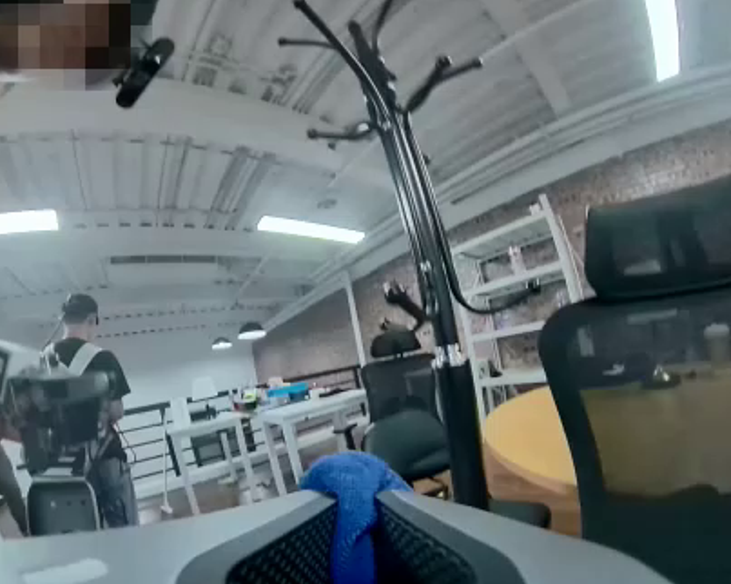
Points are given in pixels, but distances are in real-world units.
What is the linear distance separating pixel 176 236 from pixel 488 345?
12.447 feet

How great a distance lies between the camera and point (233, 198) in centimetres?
284.6

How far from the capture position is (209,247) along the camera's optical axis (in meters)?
3.294

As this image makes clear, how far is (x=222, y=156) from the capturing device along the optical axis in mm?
2282

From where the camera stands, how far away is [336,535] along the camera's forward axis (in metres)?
0.073

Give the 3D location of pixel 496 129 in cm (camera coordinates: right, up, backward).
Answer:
(125.1, 164.5, -249.1)

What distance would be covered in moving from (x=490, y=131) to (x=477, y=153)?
336 mm

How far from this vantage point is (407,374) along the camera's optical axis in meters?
1.686

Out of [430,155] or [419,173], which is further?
[430,155]

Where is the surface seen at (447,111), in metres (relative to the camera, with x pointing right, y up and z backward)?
(0.701, 1.620, -2.279)

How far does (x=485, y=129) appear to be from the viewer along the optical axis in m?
2.503

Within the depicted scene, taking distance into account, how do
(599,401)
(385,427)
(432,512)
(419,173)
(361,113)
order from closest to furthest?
(432,512), (599,401), (419,173), (385,427), (361,113)

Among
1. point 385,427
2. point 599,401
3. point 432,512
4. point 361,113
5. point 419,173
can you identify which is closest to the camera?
point 432,512

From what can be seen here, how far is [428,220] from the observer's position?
37.6 cm

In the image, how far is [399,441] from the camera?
777mm

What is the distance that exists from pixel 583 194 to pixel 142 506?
5121 mm

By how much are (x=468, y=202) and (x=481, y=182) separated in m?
0.310

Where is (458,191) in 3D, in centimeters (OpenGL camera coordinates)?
(101.0, 114.3, -300.2)

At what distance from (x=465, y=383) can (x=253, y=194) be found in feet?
10.145

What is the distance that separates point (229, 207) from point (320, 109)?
1.523 m

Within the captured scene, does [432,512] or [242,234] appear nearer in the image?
[432,512]

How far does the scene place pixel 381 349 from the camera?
1868 mm

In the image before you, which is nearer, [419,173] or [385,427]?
[419,173]
